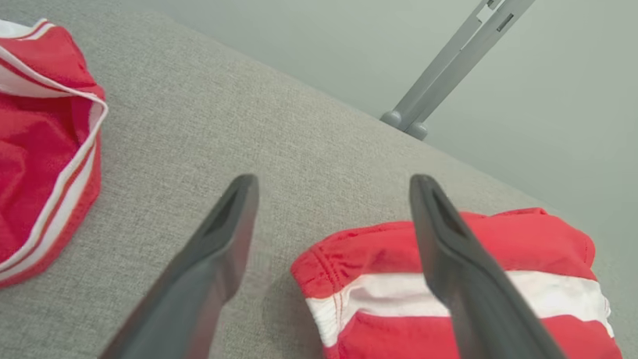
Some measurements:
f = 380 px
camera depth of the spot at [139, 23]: 325 millimetres.
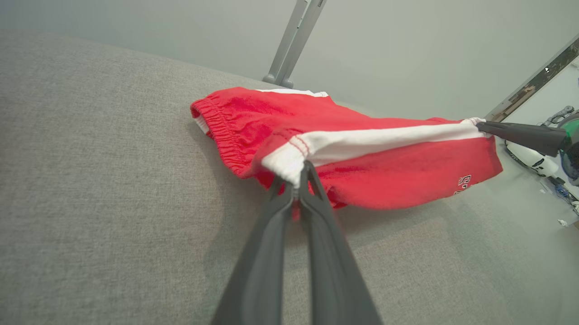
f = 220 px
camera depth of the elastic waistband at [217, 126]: 200 millimetres.
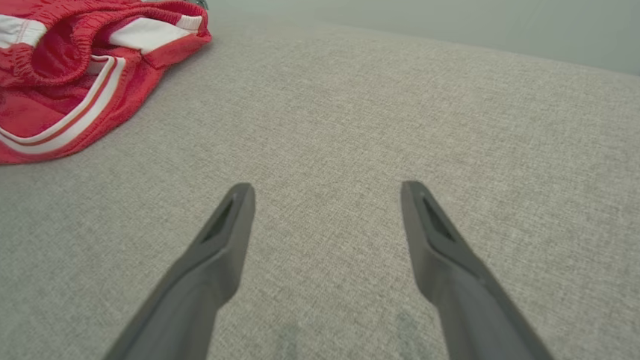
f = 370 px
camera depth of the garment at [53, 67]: 287 millimetres.
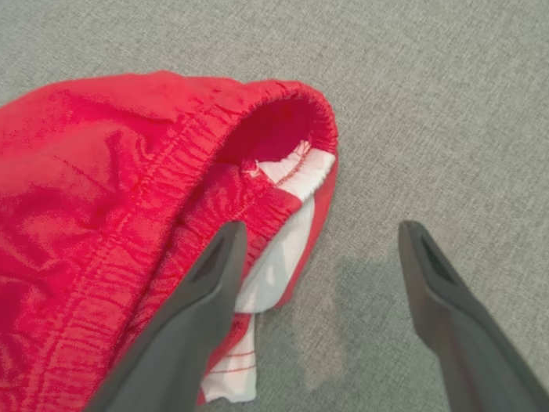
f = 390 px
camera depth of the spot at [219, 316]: 85 millimetres.
